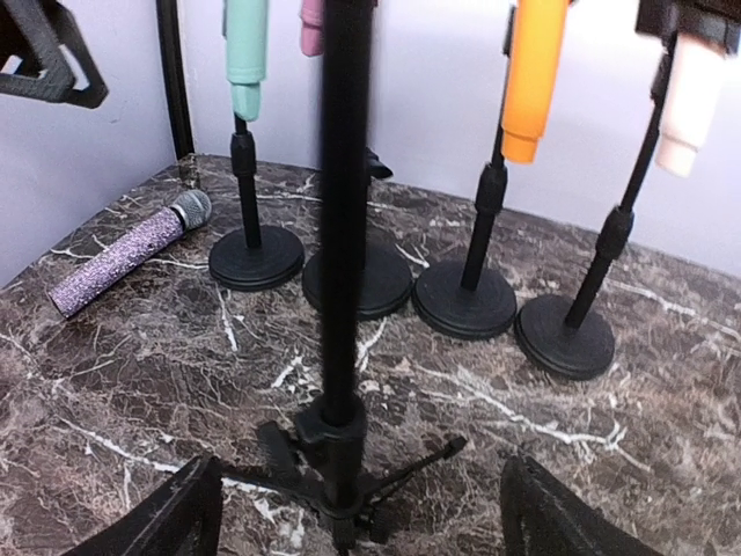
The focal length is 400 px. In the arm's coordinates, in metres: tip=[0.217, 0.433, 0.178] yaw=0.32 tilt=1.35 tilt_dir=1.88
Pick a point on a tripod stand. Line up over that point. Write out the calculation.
Tripod stand: pixel (345, 231)
Where the gripper would land: below the picture
Gap right in the picture ≈ -0.006 m
Gap up in the picture ≈ 0.021 m
Picture right, in the arm's axes = (cos(yaw), sin(yaw)) = (cos(0.32), sin(0.32)) = (0.949, 0.315)
Picture up, in the arm's axes = (-sin(yaw), cos(yaw)) = (-0.315, 0.949)
Move = gap right * picture right + gap up * picture up = -0.006 * (0.949, 0.315) + 0.021 * (-0.315, 0.949) = (-0.012, 0.018) m
Goal = tip + move = (0.217, 0.433) + (-0.012, 0.018) = (0.205, 0.451) m
Distance to move = sqrt((-0.012)^2 + 0.018^2) = 0.022 m
Lined up already (within 0.02 m)? 0.022 >= 0.02, so no
